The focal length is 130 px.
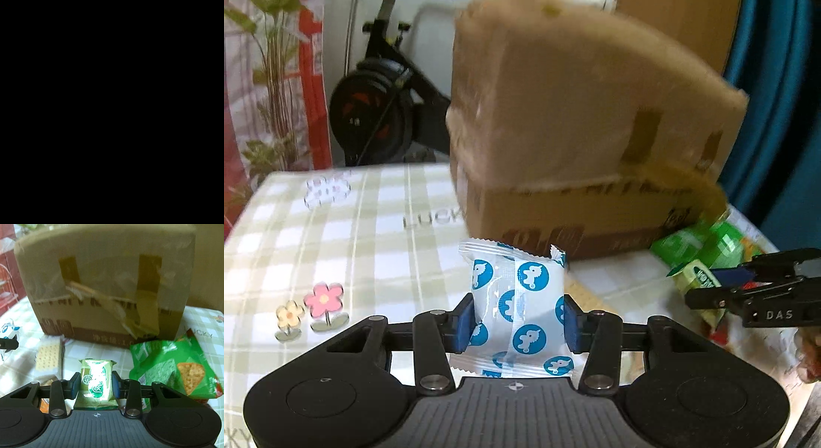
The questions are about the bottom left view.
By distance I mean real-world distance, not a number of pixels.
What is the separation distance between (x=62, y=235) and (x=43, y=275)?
0.261 ft

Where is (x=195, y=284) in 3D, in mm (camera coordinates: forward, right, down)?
(442, 370, -227)

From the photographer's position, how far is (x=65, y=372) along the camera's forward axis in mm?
218

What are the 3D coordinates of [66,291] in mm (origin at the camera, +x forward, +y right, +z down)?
(194, -73, -74)

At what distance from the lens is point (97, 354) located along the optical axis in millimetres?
248

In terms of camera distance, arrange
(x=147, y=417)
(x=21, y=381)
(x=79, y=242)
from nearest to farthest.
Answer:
1. (x=147, y=417)
2. (x=79, y=242)
3. (x=21, y=381)

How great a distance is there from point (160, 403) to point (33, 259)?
0.805 feet

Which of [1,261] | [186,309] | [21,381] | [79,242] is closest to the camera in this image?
[79,242]

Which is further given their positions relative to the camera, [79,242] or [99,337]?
[99,337]

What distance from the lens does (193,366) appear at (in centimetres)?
13.2

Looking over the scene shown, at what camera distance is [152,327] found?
0.473ft

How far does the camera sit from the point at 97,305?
0.202 meters

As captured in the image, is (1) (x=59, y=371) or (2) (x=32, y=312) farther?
(2) (x=32, y=312)

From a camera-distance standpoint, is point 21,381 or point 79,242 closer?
point 79,242

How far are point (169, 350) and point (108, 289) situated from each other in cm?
11.7

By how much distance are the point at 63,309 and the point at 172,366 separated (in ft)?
0.657

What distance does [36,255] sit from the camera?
5.95 inches

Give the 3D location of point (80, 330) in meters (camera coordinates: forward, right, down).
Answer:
(0.253, -0.063, -0.012)

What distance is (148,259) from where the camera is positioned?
135 mm

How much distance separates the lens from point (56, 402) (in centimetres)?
6.0

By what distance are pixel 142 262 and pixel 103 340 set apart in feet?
0.535

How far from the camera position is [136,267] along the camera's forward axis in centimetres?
14.6

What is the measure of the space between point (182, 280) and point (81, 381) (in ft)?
0.568
